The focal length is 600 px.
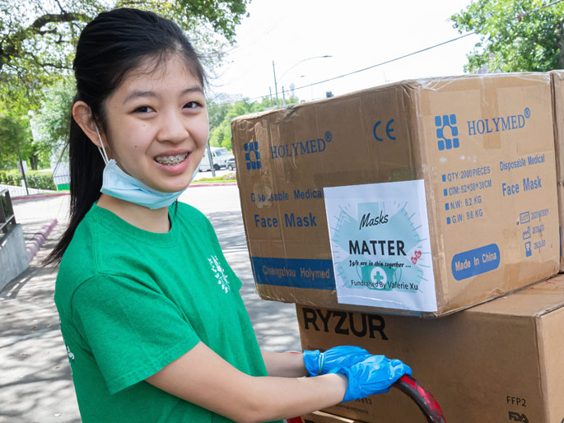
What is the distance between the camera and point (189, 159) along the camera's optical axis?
1272 millimetres

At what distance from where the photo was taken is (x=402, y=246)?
1.43 m

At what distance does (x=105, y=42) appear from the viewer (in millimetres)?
1196

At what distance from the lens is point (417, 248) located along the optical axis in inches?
55.0

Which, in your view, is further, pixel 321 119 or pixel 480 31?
pixel 480 31

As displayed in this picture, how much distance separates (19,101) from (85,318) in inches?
536

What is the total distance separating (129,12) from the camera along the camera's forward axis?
1240 millimetres

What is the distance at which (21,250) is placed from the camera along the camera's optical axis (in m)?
9.02

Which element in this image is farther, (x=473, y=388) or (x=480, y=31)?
(x=480, y=31)

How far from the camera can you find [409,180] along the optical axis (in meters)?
1.37

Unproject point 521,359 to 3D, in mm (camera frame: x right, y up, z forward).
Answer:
(559, -345, 1358)

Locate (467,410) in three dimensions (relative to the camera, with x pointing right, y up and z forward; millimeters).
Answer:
(482, -517, 1522)

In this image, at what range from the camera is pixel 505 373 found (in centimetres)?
140

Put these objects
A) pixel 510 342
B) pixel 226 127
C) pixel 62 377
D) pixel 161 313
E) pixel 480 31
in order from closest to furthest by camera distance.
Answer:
1. pixel 161 313
2. pixel 510 342
3. pixel 62 377
4. pixel 480 31
5. pixel 226 127

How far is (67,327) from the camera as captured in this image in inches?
46.2

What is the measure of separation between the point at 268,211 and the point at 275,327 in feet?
10.3

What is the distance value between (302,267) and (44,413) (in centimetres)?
262

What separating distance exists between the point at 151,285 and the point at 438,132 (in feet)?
2.40

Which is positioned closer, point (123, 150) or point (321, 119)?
point (123, 150)

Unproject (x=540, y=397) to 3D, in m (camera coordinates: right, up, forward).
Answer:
(0.60, -0.43, 1.34)

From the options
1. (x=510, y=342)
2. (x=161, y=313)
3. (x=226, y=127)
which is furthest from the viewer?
(x=226, y=127)

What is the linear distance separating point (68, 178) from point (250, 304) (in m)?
4.19

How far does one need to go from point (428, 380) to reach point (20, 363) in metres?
3.90
